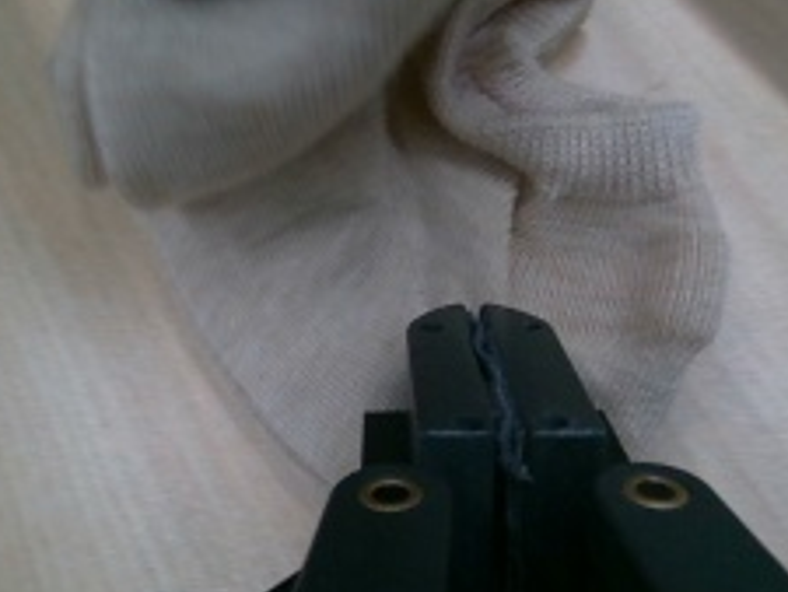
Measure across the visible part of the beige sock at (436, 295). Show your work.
Actual span ≈ 7.3 cm
Endpoints: (265, 413), (693, 121)
Span in the image = √((693 - 265)² + (413 - 121)²) = 518 px
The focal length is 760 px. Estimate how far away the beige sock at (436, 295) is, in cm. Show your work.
Distance = focal length × actual span / span in the image = 760 × 7.3 / 518 = 10.7 cm
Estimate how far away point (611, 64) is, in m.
0.134
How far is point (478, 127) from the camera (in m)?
0.109
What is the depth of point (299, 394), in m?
0.108
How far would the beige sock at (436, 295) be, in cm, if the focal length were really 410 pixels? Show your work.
Distance = focal length × actual span / span in the image = 410 × 7.3 / 518 = 5.8 cm
